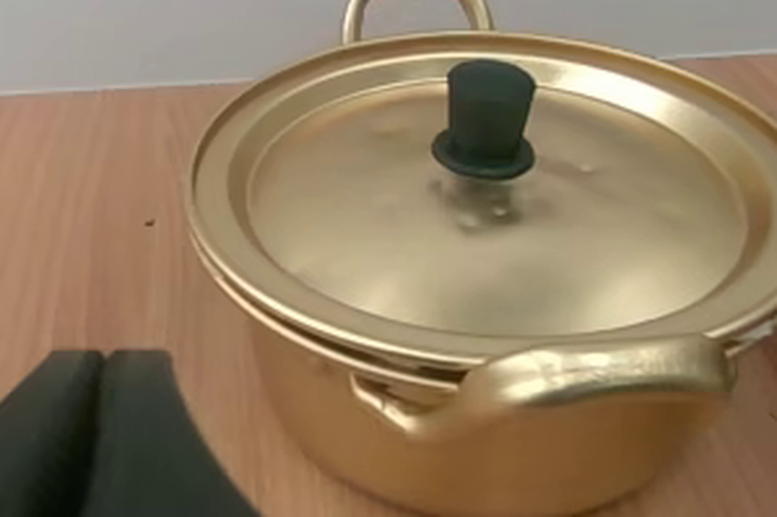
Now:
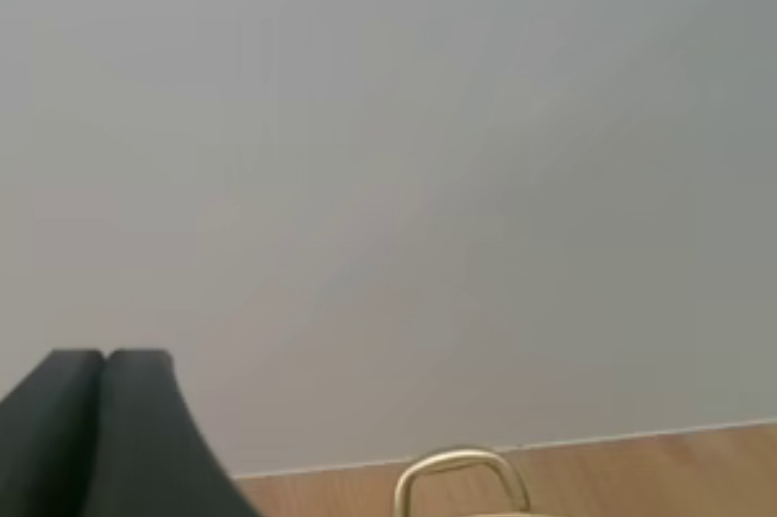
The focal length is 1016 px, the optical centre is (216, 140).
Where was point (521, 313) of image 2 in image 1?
out of view
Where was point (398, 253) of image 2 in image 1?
out of view
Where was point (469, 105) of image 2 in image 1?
out of view
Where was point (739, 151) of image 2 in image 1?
out of view
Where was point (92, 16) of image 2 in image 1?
out of view
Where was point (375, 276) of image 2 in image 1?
out of view
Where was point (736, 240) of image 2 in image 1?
out of view
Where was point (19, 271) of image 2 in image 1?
out of view
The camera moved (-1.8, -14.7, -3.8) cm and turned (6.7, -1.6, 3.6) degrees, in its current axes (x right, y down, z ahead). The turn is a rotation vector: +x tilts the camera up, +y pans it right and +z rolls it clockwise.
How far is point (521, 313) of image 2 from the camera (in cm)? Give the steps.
In image 1: out of view, so can't triangulate
Estimated depth: about 49.3 cm
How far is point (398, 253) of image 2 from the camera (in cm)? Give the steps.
In image 1: out of view, so can't triangulate
Estimated depth: about 47.9 cm
